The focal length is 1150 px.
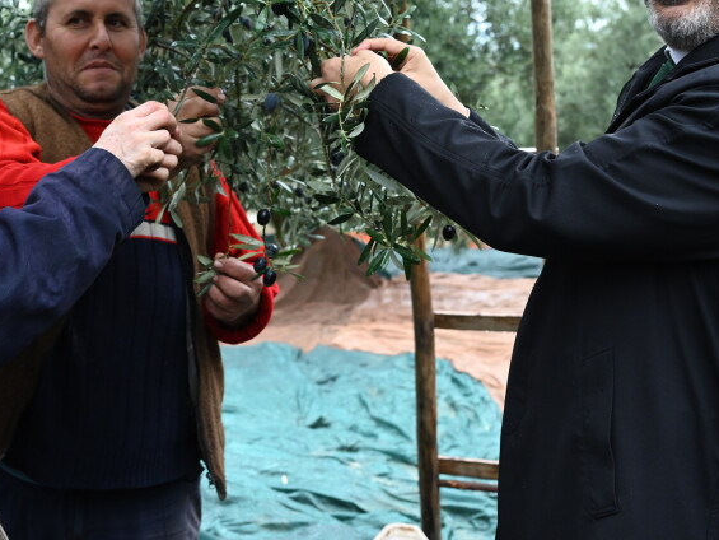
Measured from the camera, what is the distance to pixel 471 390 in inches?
370

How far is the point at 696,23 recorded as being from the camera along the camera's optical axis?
2067 mm

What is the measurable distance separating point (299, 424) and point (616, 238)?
21.8ft

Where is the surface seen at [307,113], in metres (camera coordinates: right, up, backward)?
(-0.10, 0.29, -2.14)

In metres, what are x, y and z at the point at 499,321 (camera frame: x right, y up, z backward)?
(0.59, -0.22, -5.00)

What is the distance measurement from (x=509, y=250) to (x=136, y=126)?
2.36 ft

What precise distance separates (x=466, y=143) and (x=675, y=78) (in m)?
0.40

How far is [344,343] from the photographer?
37.9 feet

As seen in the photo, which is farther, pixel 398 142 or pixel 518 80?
pixel 518 80

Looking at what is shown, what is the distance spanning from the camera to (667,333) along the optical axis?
201cm

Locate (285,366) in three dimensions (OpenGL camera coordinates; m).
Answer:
(-0.63, -0.82, -9.87)

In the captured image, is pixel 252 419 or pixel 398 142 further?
pixel 252 419

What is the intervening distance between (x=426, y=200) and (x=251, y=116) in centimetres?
41

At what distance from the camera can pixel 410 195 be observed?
2.25 m

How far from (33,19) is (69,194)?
3.78 feet

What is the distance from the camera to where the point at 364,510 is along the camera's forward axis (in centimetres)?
666

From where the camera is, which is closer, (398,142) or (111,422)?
(398,142)

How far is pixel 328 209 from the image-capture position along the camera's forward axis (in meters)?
2.88

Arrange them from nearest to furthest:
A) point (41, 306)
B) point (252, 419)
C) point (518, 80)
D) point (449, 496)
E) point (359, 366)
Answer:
point (41, 306) → point (449, 496) → point (252, 419) → point (359, 366) → point (518, 80)

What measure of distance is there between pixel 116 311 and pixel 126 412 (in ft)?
0.84

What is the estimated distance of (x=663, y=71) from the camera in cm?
220

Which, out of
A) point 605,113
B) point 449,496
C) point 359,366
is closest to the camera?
point 449,496

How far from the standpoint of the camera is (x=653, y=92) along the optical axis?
2.06 metres
